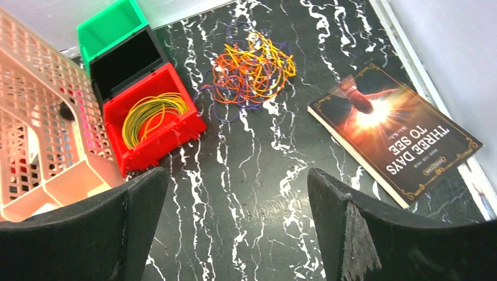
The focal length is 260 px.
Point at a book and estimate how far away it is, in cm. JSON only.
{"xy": [394, 132], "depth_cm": 38.4}
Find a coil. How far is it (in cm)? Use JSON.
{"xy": [151, 115], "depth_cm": 50.5}
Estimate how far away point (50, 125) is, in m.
0.490
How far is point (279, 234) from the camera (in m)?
0.382
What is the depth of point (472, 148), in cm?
35.3
